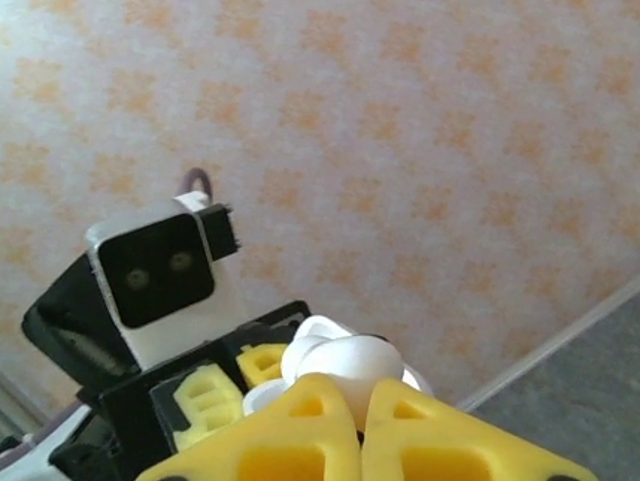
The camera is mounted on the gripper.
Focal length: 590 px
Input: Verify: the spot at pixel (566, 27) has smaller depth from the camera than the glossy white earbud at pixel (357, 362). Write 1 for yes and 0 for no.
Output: 0
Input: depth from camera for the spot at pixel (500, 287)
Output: That's 77.2 centimeters.
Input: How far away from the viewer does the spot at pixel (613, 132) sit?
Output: Around 72.3 centimeters.
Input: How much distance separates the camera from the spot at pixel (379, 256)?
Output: About 73.8 centimeters from the camera.
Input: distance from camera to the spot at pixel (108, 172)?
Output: It's about 66.9 centimeters away.
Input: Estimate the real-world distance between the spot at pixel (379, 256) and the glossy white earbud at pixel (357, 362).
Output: It comes to 64.9 centimeters.
